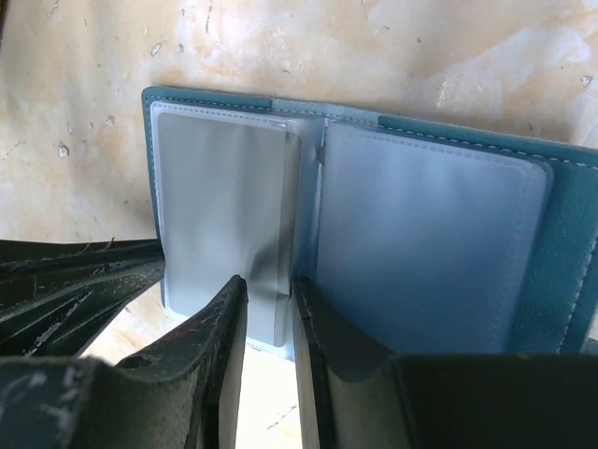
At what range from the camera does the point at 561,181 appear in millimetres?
97

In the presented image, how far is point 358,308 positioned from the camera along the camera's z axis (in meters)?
0.132

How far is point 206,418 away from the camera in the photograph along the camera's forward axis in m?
0.073

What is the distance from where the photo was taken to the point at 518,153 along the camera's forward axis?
10.0cm

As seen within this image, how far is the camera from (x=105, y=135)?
0.181 metres

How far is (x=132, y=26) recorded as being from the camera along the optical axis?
0.155 metres

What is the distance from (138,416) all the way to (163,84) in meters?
0.139

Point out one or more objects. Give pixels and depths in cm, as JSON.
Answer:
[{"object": "grey credit card", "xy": [221, 206], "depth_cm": 14.7}, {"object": "teal card holder", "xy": [427, 243], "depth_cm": 11.4}]

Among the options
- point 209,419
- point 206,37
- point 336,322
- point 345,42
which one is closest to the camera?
point 209,419

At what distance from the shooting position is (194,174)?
148 mm

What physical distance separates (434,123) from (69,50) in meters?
0.161

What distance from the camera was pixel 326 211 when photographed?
0.129 metres

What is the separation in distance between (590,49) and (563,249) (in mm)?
47

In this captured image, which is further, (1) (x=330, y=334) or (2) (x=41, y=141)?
(2) (x=41, y=141)

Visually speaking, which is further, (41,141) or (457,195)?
(41,141)

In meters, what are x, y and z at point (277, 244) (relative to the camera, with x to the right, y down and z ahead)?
(-0.008, 0.007, 0.140)

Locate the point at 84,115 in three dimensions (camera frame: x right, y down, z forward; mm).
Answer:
(-100, -51, 183)
